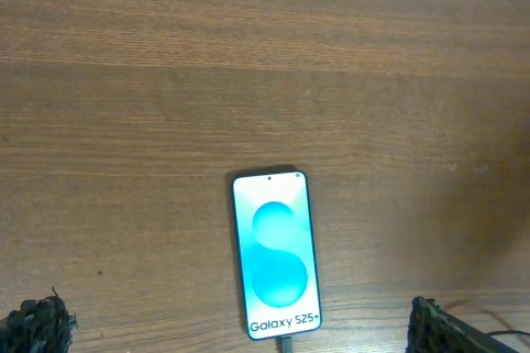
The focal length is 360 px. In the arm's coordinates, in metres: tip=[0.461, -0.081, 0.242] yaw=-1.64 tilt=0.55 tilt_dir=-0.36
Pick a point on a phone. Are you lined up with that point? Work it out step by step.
Phone: pixel (271, 196)
Where the gripper would land: (198, 245)
Gap right in the picture ≈ 0.069 m
Gap up in the picture ≈ 0.048 m
Picture right, in the arm's axes = (cos(yaw), sin(yaw)) = (cos(-1.64), sin(-1.64)) = (-0.069, -0.998)
Picture up, in the arm's axes = (-sin(yaw), cos(yaw)) = (0.998, -0.069)
Move = gap right × picture right + gap up × picture up = 0.069 × (-0.069, -0.998) + 0.048 × (0.998, -0.069) = (0.043, -0.072) m
New position = tip + move = (0.461, -0.081) + (0.043, -0.072) = (0.504, -0.153) m
Distance to move = √(0.043² + (-0.072)²) = 0.084 m
Lined up (within 0.02 m)? 0.084 ≥ 0.02, so no
